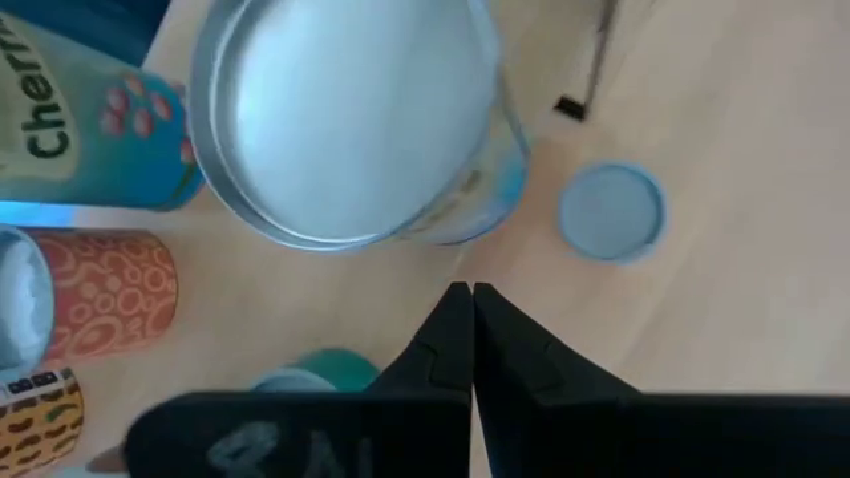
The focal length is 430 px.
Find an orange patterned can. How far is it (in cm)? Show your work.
Location: (86, 279)
Edge pixels: (88, 230), (88, 357)
Apparent size = 357 - 230 = 127 px
Physical size: about 5.7 cm
Depth = focal length * physical size / apparent size = 430 * 5.7 / 127 = 19.3 cm
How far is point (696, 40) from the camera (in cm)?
28.1
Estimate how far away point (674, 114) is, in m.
0.284
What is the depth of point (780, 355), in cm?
26.5
